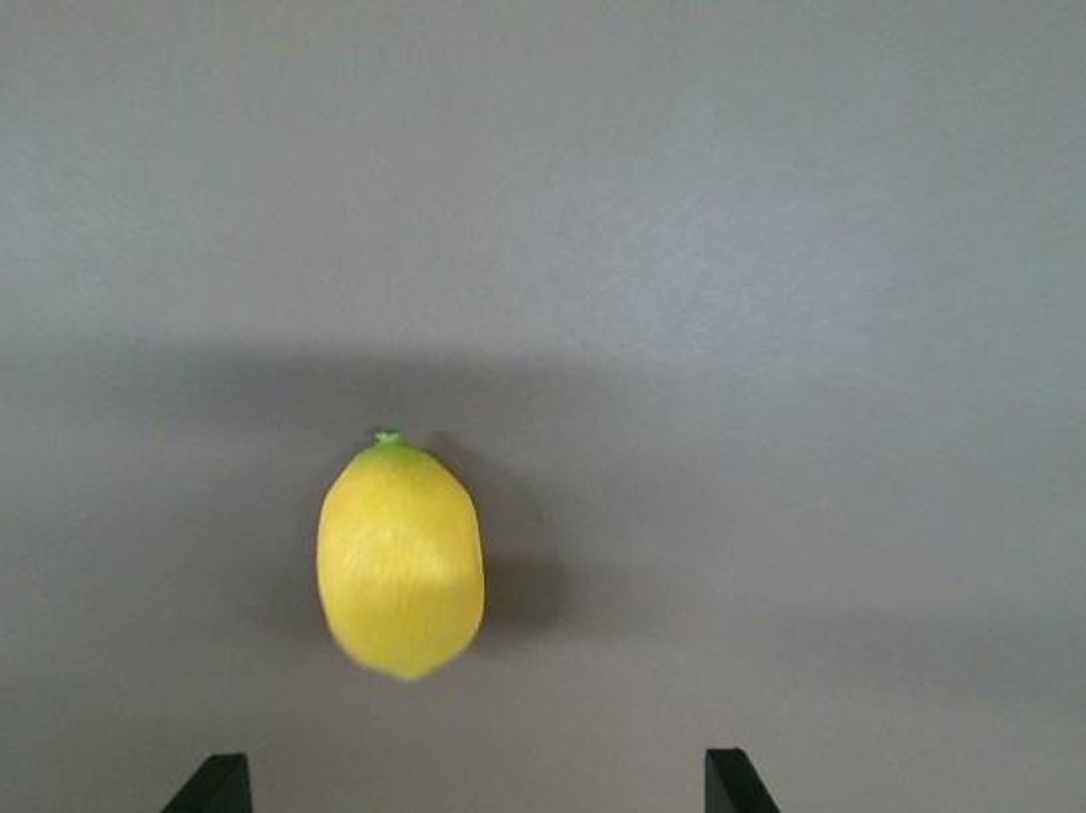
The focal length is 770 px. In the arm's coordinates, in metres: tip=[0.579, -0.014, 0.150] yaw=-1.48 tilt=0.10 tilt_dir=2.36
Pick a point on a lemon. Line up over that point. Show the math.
Lemon: pixel (399, 542)
Spot straight below the gripper: (528, 561)
Offset right in the image: about -0.041 m
Offset up in the image: about 0.019 m
Image right, in the arm's axes = (cos(yaw), sin(yaw)) = (cos(-1.48), sin(-1.48)) = (0.091, -0.996)
Image up, in the arm's axes = (-sin(yaw), cos(yaw)) = (0.996, 0.091)
Move = offset right * image right + offset up * image up = -0.041 * (0.091, -0.996) + 0.019 * (0.996, 0.091) = (0.015, 0.043) m
Goal = tip + move = (0.579, -0.014) + (0.015, 0.043) = (0.594, 0.029) m
Length of the move = sqrt(0.015^2 + 0.043^2) = 0.046 m
Already lined up (within 0.02 m)? 0.046 >= 0.02, so no
